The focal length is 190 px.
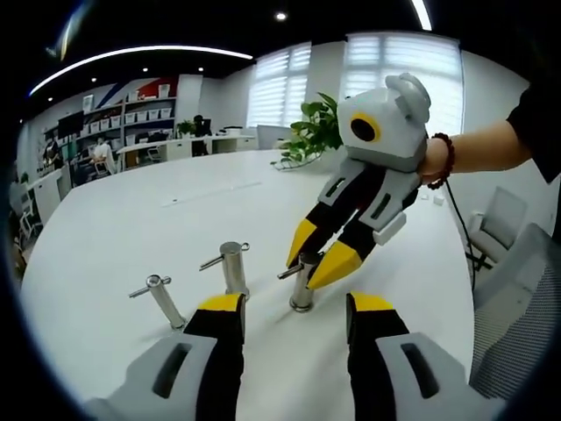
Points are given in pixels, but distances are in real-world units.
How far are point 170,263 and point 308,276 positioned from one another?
18.3 cm

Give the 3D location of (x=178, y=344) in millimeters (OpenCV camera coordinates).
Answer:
(-45, 52, 49)

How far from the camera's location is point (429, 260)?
257 millimetres

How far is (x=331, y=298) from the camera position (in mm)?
189

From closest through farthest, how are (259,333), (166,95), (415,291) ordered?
(259,333), (415,291), (166,95)

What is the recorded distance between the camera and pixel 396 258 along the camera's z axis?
0.867ft

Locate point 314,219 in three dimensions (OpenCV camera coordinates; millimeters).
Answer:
(21, 6, 167)

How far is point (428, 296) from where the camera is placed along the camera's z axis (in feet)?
0.60

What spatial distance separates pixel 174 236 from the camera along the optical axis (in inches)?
10.03

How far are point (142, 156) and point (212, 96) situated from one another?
2.78m

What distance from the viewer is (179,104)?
380.9 cm

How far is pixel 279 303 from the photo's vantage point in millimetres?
179

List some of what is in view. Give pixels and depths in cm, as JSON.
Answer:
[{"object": "metal pin", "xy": [303, 295], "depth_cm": 16.4}]

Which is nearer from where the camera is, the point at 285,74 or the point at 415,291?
the point at 415,291

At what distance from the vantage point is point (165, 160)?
237.4 cm

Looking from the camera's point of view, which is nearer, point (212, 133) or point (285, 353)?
point (285, 353)

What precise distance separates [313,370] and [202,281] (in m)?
0.15

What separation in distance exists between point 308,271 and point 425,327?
0.16 meters
